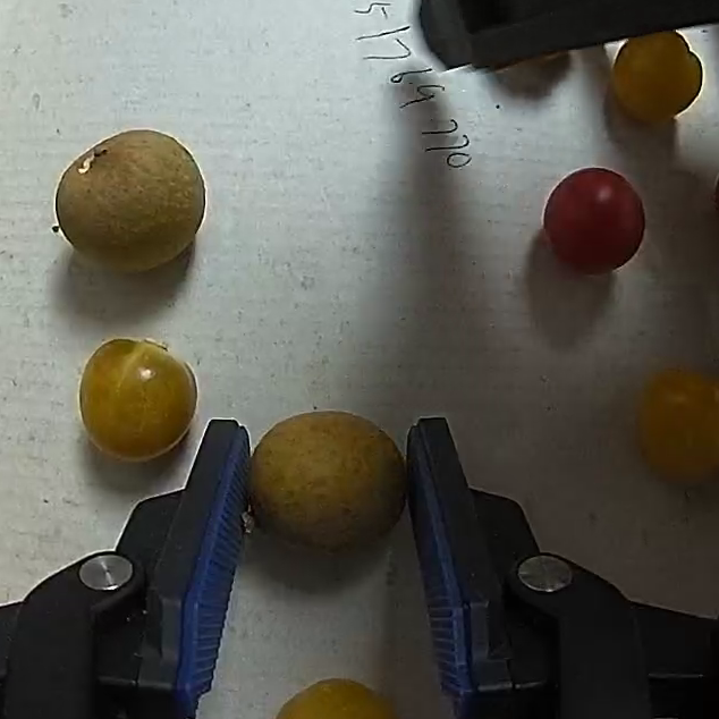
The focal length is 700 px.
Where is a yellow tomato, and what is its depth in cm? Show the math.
Pixel: (136, 394)
Edge pixels: (131, 459), (143, 340)
Size in pixels = sqrt((143 - 131)^2 + (459 - 340)^2) = 120 px
Physical size ≈ 2.1 cm
Distance from the camera = focal length * physical size / size in pixels = 700 * 2.1 / 120 = 12.2 cm
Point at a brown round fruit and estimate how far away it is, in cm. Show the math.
Pixel: (129, 199)
Edge pixels: (64, 236), (198, 169)
Size in pixels = sqrt((198 - 64)^2 + (236 - 169)^2) = 150 px
Physical size ≈ 2.7 cm
Distance from the camera = focal length * physical size / size in pixels = 700 * 2.7 / 150 = 12.6 cm
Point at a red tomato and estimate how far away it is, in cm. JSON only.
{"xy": [595, 214], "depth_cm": 12.7}
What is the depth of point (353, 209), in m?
0.14
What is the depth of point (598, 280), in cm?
14.2
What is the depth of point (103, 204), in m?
0.12
